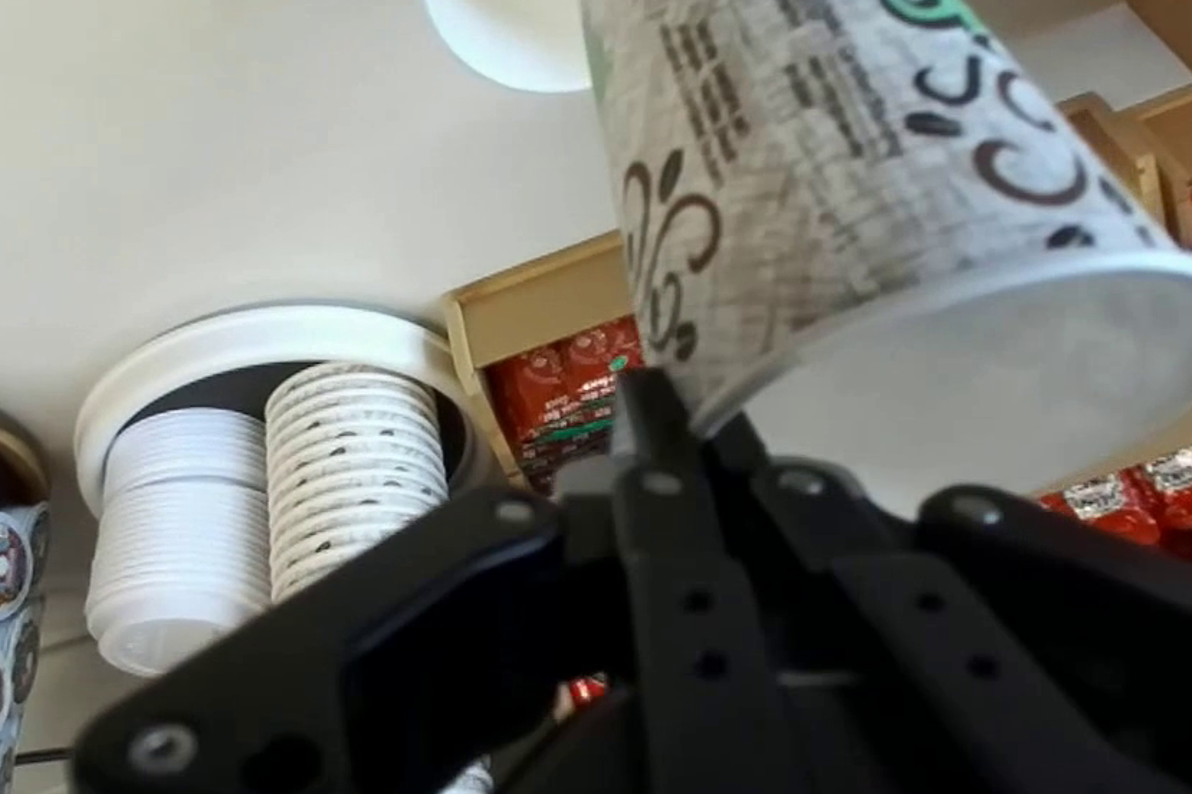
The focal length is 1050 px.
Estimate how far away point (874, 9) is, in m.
0.159
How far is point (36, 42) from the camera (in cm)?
39.2
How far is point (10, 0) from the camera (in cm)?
37.7
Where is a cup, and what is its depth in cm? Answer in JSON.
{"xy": [916, 292], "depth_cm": 12.8}
